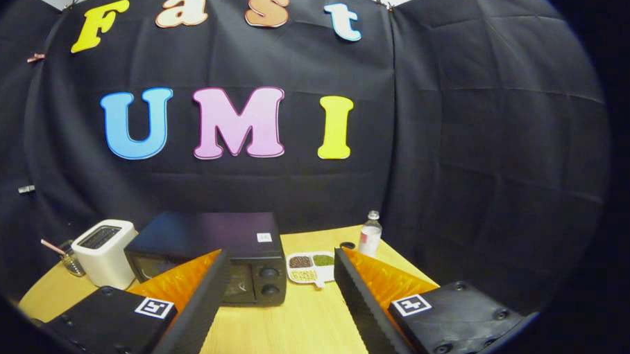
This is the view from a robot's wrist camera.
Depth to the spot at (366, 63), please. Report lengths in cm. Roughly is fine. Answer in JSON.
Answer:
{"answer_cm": 108}
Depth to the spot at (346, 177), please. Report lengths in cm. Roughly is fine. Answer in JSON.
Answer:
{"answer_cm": 113}
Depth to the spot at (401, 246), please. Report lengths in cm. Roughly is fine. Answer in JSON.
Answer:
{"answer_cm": 126}
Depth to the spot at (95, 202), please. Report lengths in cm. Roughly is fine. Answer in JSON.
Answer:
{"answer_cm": 64}
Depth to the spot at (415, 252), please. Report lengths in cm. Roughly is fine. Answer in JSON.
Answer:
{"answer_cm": 121}
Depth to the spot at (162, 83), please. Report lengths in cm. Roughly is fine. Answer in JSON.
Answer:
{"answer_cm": 70}
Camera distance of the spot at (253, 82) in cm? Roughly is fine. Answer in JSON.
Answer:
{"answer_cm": 86}
